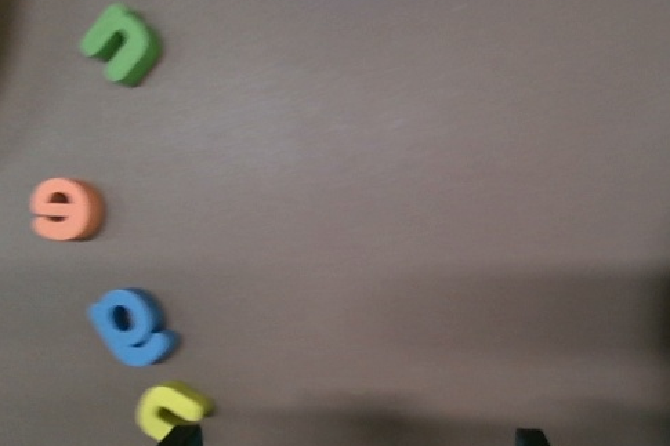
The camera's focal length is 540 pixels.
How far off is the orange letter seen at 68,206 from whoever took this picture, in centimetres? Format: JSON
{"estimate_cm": 21.6}
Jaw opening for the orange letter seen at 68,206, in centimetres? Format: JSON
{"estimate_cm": 2.9}
